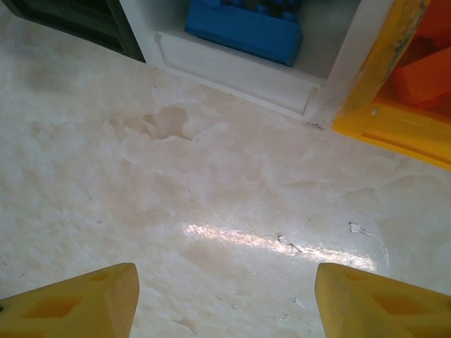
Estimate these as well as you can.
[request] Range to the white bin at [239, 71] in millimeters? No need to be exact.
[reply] 151 mm from the camera.
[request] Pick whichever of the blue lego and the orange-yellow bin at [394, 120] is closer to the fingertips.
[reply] The orange-yellow bin is nearer.
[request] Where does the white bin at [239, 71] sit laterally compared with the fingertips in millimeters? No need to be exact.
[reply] Roughly 8 mm right.
